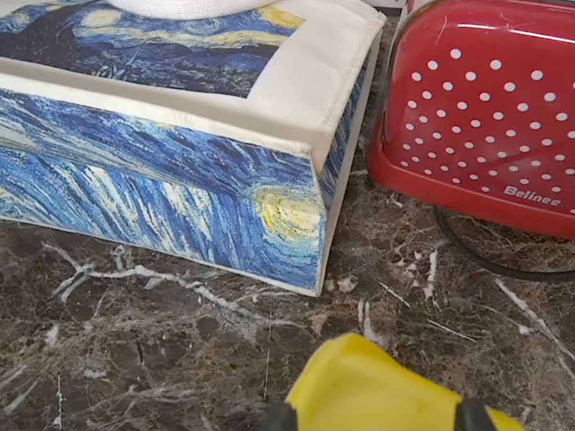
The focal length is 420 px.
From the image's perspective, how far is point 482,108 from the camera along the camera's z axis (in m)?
0.247

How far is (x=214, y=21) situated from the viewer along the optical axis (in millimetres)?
365

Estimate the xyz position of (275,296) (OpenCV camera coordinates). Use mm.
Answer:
(-5, 59, 353)

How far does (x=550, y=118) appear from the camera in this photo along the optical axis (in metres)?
0.231

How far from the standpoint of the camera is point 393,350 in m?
0.320

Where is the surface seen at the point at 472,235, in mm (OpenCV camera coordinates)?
(163, 16, 348)

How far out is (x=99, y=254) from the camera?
1.293 ft

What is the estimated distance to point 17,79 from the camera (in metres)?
0.289

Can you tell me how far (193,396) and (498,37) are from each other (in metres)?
0.302

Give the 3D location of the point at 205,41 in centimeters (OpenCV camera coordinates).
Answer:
(-6.0, -12.9, 34.8)

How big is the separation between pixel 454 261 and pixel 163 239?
0.766ft

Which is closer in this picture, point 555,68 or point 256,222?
point 555,68

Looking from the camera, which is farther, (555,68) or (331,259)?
(331,259)

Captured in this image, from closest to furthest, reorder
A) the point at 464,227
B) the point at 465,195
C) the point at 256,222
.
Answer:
the point at 256,222 → the point at 465,195 → the point at 464,227

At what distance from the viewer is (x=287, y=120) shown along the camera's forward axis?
0.288 m

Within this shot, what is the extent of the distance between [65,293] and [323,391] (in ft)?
1.042

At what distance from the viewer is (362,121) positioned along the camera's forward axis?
1.370 feet

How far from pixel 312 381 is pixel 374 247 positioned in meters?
0.244

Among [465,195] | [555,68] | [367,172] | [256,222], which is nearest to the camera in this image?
[555,68]

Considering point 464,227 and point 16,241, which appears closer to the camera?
point 464,227

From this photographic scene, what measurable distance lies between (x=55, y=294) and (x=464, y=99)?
34.2 cm

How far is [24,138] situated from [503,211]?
1.153ft

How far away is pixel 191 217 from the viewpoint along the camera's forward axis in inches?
12.76
